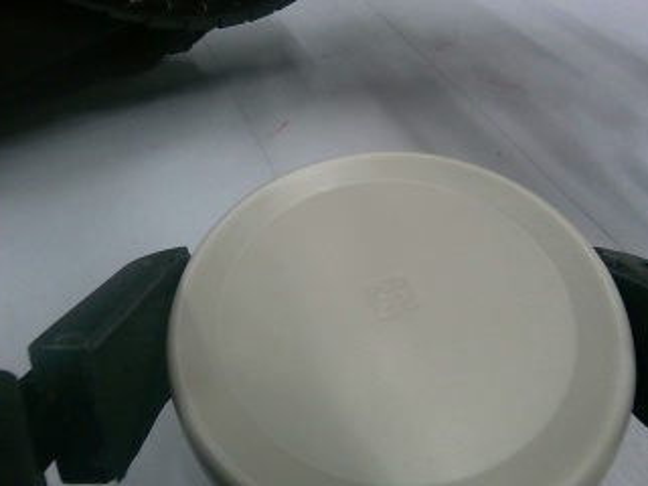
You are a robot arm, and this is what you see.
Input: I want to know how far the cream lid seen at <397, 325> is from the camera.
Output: 0.075 m
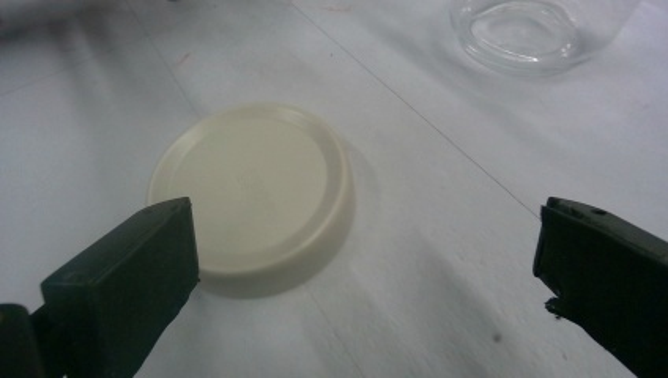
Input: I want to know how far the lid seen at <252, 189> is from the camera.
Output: 0.131 m
